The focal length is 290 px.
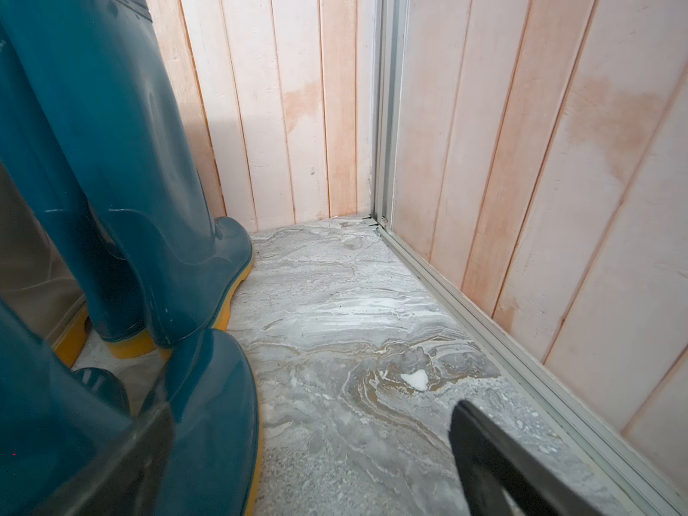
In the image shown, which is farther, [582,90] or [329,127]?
[329,127]

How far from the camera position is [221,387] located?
19.3 cm

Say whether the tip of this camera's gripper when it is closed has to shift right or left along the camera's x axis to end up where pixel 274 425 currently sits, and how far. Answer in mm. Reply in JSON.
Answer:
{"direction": "left", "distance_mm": 44}

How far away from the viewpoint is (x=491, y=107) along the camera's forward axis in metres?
0.316

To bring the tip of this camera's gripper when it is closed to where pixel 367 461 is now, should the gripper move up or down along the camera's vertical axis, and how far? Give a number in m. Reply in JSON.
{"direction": "down", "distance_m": 0.076}

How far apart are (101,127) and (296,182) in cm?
35.3

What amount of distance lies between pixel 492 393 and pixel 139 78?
32.6 cm

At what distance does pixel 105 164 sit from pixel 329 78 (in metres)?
0.362

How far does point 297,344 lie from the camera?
0.922 feet

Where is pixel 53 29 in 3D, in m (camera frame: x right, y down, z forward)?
(-0.145, -0.107, 0.127)

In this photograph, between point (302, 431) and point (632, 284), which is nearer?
point (302, 431)

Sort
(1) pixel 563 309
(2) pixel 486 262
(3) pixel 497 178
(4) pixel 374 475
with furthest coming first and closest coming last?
(2) pixel 486 262 → (3) pixel 497 178 → (1) pixel 563 309 → (4) pixel 374 475

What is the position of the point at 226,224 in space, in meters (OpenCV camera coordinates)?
(-0.165, -0.043, 0.384)

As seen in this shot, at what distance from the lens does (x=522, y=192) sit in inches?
11.81

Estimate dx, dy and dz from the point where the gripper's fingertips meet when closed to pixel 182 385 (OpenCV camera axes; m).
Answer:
(-0.102, 0.032, 0.093)

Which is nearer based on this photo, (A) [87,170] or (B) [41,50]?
(B) [41,50]

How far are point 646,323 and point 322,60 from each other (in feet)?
1.454

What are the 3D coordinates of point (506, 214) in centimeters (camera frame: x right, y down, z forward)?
(16.7, -4.2, 32.3)

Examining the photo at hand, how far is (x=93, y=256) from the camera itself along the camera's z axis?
8.11 inches

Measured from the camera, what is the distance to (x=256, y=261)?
40.6cm

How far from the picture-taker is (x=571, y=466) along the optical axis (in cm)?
19.9

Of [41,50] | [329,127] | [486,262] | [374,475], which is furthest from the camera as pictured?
[329,127]

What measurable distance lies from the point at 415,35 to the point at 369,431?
445 millimetres

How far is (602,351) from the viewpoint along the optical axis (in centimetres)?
26.0

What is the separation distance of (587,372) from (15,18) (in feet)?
1.445

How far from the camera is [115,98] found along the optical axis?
15.3 centimetres

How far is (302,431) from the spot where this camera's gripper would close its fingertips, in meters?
0.136
